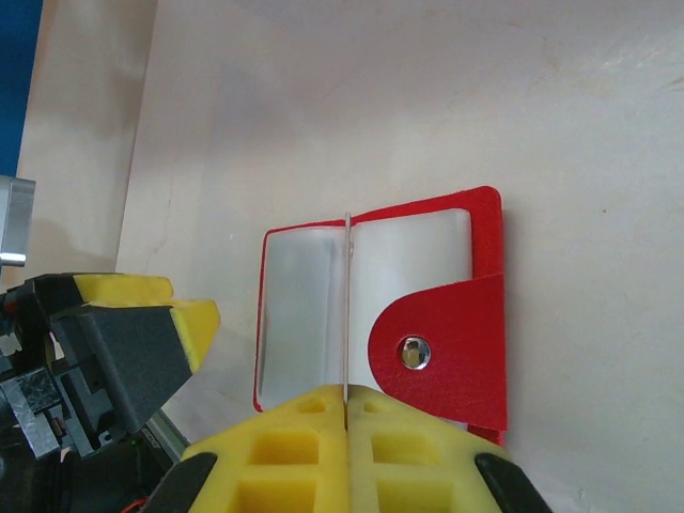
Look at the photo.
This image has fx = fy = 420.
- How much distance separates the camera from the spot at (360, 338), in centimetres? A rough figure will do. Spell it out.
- Seventeen centimetres.
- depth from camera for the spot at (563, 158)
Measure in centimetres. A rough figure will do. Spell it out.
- Thirteen centimetres.
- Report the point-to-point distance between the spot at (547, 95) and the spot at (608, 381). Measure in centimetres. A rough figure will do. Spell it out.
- Nine centimetres.
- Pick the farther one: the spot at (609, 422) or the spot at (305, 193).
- The spot at (305, 193).
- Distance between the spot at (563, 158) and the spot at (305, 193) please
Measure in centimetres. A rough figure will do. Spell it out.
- Fourteen centimetres.
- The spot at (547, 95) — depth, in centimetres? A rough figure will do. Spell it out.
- Fourteen centimetres.
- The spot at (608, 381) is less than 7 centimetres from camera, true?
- No.
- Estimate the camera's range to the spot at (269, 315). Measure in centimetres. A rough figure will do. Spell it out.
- Twenty-three centimetres.
